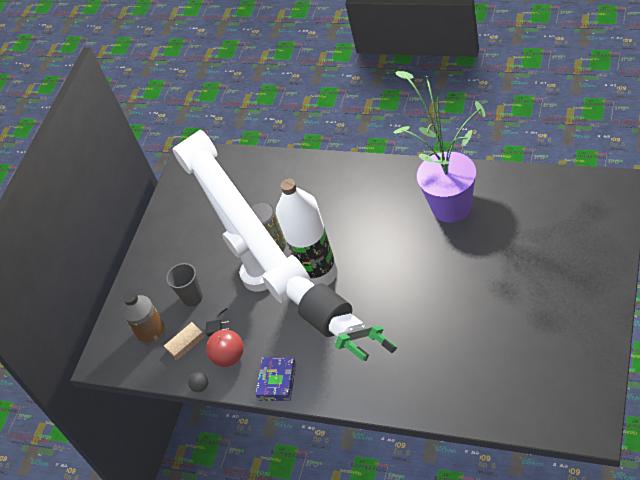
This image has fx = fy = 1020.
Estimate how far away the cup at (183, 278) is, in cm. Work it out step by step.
Actual span ≈ 9.7 cm
Endpoints: (174, 267), (201, 300)
Apparent span = √((201 - 174)² + (300 - 267)²) = 43 px
Distance = focal length · actual span / apparent span = 1020 · 9.7 / 43 = 230.1 cm
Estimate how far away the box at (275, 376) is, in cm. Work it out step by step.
Actual span ≈ 9.5 cm
Endpoints: (272, 400), (279, 357)
Apparent span = √((279 - 272)² + (400 - 357)²) = 44 px
Distance = focal length · actual span / apparent span = 1020 · 9.5 / 44 = 220.2 cm
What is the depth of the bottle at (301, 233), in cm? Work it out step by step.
Actual span ≈ 8.4 cm
Endpoints: (285, 239), (323, 226)
Apparent span = √((323 - 285)² + (239 - 226)²) = 40 px
Distance = focal length · actual span / apparent span = 1020 · 8.4 / 40 = 214.2 cm
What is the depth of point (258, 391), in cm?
211.7
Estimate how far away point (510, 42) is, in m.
3.811
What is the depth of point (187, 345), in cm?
223.5
